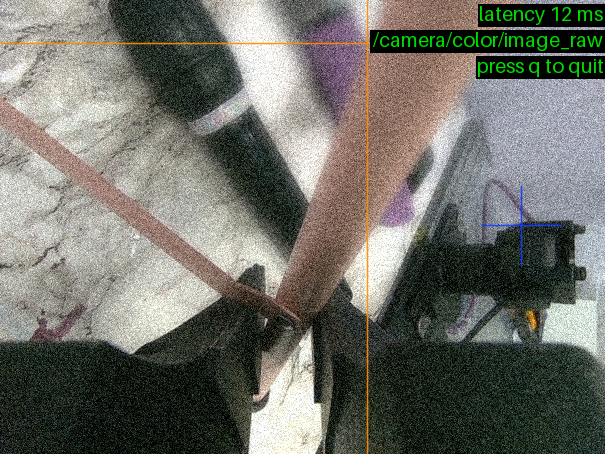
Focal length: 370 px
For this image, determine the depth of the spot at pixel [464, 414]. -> 3.0 cm
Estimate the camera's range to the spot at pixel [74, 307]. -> 16.4 cm
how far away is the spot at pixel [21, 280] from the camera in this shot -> 15.0 cm
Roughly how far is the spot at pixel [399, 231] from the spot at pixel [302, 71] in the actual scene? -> 19.8 cm
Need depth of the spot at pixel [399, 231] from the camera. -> 40.2 cm
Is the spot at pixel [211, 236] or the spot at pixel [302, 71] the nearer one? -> the spot at pixel [211, 236]
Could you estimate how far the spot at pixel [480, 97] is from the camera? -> 60.2 cm
